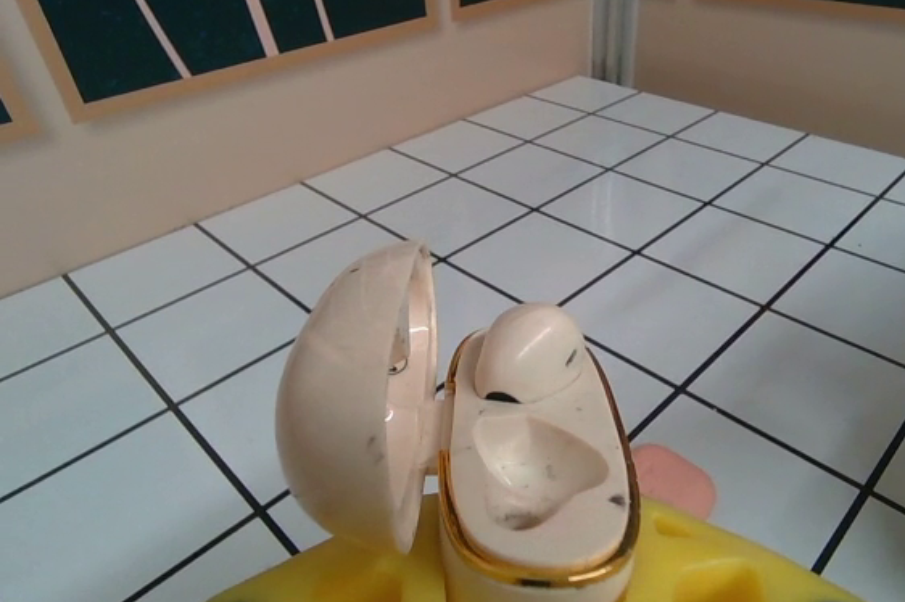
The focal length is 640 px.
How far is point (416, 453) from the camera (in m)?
0.076
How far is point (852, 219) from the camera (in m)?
0.490
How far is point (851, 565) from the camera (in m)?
0.263
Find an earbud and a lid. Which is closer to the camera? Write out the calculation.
Earbud: at (535, 350), depth ≈ 8.6 cm
Lid: at (356, 417), depth ≈ 6.2 cm
Compare the depths: 6.2 < 8.6
Answer: lid
